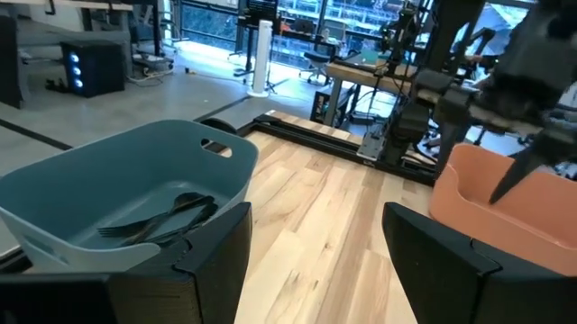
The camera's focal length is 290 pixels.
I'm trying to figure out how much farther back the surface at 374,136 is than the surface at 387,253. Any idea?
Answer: 36.5 cm
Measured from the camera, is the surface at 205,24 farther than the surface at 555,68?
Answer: yep
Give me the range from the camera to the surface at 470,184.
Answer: 62.1 cm
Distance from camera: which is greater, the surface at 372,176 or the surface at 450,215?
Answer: the surface at 372,176
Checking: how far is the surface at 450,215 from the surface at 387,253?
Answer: 16.1 cm
